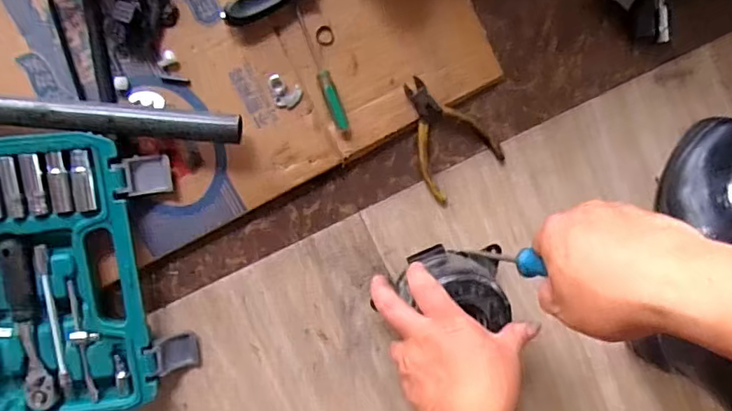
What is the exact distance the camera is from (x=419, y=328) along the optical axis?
45.4 centimetres

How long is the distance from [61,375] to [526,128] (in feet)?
1.61

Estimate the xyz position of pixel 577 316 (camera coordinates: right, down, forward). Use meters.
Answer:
(0.118, 0.062, 0.310)

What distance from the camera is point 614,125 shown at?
1.798ft

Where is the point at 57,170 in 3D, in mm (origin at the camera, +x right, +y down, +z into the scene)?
(-265, -30, 475)

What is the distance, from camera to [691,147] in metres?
0.54

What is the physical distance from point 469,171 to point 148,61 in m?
0.31

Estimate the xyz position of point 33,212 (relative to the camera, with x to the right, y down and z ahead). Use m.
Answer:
(-0.286, 0.006, 0.477)

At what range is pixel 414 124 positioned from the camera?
0.52 metres

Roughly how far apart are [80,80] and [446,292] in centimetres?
37.2

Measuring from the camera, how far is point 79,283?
0.49 meters

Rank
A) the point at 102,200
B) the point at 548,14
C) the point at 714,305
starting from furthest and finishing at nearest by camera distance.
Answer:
the point at 548,14 → the point at 102,200 → the point at 714,305

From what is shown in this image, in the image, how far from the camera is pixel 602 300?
0.947ft

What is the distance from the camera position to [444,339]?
0.44 m

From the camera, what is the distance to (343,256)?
21.24 inches

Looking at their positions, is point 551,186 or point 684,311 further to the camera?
point 551,186

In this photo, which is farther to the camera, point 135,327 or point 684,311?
point 135,327

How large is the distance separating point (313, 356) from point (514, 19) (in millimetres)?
381

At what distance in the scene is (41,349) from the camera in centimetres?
49.9

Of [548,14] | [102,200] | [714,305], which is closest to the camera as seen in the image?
[714,305]

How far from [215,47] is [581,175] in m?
0.37

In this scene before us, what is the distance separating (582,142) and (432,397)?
294 mm

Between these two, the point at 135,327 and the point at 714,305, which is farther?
the point at 135,327
